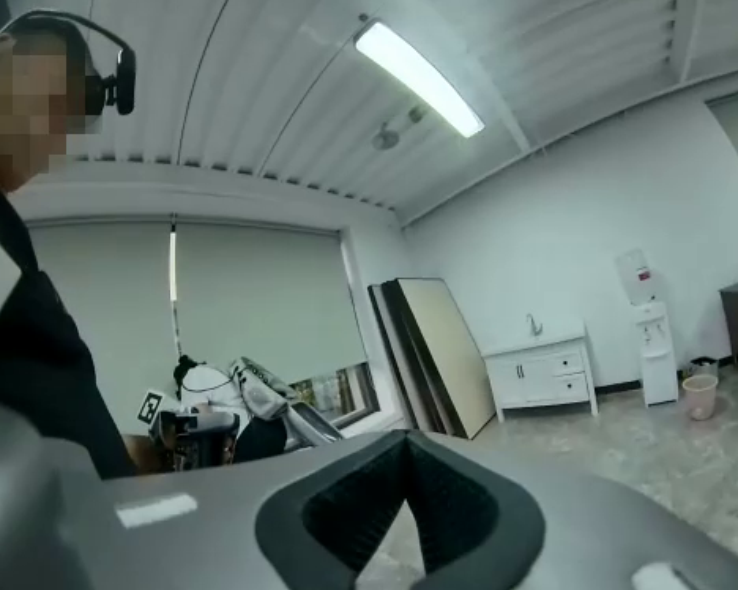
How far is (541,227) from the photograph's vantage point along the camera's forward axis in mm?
2134

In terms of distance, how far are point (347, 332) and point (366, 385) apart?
0.68 metres

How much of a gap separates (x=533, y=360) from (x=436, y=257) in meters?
1.85

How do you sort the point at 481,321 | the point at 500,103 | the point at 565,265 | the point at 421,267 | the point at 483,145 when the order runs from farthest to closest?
the point at 421,267
the point at 481,321
the point at 483,145
the point at 565,265
the point at 500,103

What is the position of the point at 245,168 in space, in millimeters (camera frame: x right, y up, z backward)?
(-1158, 1162, -2015)

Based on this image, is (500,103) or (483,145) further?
(483,145)

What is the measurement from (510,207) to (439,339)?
5.740 feet

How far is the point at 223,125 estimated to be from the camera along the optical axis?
1.51m

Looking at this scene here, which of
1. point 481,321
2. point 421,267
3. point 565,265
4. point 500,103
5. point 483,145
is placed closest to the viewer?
point 500,103

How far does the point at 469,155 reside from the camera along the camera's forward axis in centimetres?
238.2

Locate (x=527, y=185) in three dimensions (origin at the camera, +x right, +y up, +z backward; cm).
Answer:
(173.2, 128.8, -221.4)

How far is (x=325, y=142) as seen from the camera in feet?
6.47

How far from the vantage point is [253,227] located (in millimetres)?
2327

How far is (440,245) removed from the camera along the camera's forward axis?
3.11 meters

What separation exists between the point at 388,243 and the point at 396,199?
608 mm

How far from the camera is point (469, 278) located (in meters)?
2.83

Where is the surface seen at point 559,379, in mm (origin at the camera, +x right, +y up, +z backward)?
(1706, -757, -1655)

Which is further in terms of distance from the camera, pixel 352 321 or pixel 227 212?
pixel 352 321

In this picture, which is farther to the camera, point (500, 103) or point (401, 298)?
point (401, 298)

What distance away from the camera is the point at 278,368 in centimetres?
210.3

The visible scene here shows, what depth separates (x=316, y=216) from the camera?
2.64m

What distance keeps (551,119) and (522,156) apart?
52.3 cm

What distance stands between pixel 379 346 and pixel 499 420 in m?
1.55
